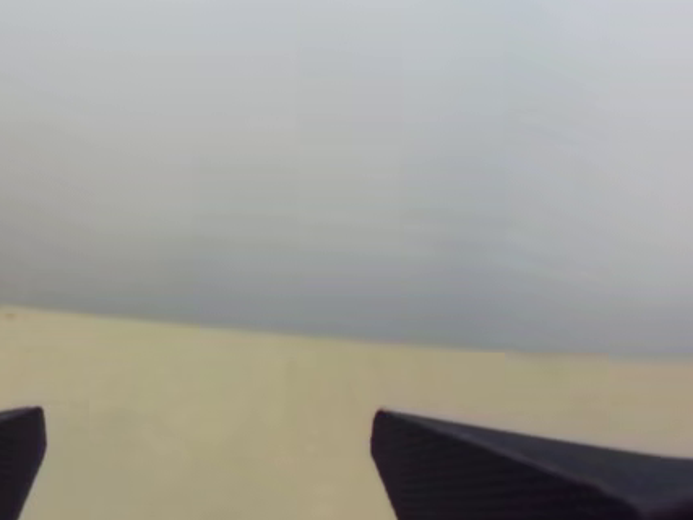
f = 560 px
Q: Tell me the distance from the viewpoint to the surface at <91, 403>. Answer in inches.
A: 14.9 in
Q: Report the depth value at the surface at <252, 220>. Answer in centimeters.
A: 65.0 cm
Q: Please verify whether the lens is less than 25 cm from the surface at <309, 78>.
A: no
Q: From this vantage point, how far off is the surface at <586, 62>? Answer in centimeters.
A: 65.8 cm
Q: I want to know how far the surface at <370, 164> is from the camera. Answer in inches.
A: 25.7 in
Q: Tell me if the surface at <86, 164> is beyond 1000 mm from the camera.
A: no
